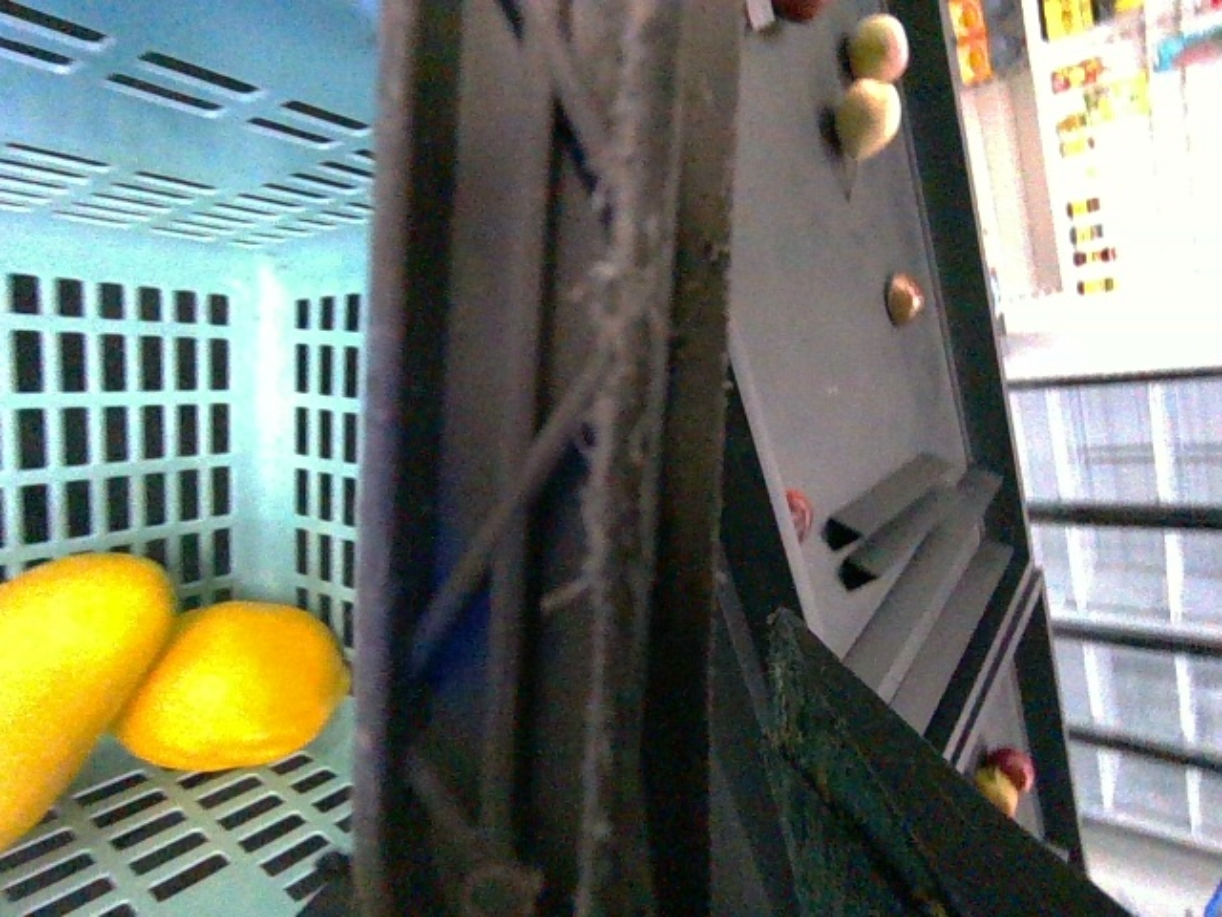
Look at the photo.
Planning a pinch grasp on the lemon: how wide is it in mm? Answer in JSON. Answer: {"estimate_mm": 67}
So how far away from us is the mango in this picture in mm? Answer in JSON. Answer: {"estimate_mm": 250}
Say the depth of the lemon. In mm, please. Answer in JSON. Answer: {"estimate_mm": 291}
